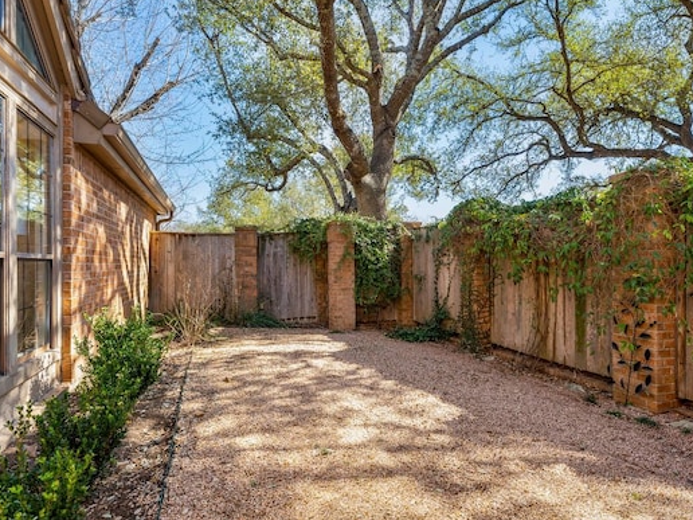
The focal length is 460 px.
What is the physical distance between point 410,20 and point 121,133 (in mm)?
9041

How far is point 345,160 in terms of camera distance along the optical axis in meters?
17.7

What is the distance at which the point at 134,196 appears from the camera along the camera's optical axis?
7.59 metres

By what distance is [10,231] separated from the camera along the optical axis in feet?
10.2

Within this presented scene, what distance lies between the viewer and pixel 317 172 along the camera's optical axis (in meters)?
17.3

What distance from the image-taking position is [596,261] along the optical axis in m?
3.98

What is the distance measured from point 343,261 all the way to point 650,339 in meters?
5.03

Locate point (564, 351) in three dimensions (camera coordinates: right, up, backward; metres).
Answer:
(2.27, -0.95, -4.70)

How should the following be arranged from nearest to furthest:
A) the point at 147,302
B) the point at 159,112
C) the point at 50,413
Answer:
the point at 50,413, the point at 147,302, the point at 159,112

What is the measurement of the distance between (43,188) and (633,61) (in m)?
11.0

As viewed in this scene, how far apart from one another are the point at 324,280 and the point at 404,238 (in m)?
1.67

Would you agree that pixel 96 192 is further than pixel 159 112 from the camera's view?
No

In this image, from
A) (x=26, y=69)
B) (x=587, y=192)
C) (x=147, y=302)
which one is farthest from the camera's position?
(x=147, y=302)

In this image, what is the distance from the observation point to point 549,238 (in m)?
4.54

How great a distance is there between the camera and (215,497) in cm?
224

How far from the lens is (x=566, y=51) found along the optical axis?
9831mm

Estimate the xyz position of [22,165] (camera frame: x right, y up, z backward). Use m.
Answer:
(-2.39, 0.69, -3.40)

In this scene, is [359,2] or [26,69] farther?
[359,2]

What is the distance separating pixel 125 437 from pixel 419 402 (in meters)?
2.18

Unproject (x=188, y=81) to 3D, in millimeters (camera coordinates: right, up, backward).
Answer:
(-3892, 4413, -11346)

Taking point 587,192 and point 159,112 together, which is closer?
point 587,192

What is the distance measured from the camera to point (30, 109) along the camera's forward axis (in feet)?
11.5

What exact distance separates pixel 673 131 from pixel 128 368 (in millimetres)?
12319
